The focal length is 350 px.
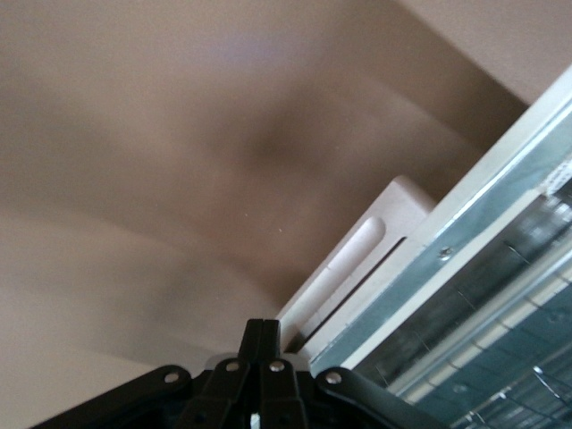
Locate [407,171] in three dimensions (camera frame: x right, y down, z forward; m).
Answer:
(0.074, -0.027, 0.215)

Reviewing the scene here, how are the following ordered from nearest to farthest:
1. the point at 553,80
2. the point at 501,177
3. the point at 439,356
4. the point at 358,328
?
the point at 501,177 → the point at 358,328 → the point at 553,80 → the point at 439,356

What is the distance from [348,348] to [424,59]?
153 mm

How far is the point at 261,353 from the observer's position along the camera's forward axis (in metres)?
0.12

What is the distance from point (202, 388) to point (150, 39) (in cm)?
15.3

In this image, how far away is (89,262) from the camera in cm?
22.0

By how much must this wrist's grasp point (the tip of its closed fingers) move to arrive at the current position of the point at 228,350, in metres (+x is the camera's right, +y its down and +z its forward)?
(-0.040, 0.057, 0.123)

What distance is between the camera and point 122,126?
180mm

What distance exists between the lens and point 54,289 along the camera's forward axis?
227mm

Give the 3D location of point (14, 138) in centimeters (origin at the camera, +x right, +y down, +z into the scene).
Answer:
(-14.2, -4.0, 17.6)

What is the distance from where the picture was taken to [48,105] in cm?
17.1

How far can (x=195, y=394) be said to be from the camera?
3.81 inches

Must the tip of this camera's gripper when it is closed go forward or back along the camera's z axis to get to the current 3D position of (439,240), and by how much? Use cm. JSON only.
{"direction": "back", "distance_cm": 2.9}

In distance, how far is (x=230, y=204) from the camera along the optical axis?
21.1 cm

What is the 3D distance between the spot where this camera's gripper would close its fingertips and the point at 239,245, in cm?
8.3

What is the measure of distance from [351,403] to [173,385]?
0.05 metres

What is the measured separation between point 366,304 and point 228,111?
0.394 ft

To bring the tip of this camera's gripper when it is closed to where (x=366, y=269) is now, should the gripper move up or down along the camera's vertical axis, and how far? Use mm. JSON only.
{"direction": "up", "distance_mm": 29}

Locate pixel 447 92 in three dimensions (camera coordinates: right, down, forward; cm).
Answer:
(8.9, -6.9, 19.3)

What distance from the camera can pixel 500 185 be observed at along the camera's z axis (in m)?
0.12

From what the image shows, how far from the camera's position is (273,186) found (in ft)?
0.69

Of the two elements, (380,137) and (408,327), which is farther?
(408,327)

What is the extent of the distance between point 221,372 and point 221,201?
0.12 m

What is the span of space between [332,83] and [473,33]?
0.257 feet

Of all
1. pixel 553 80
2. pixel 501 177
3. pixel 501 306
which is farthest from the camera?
pixel 501 306

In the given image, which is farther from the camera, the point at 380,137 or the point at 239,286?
the point at 239,286
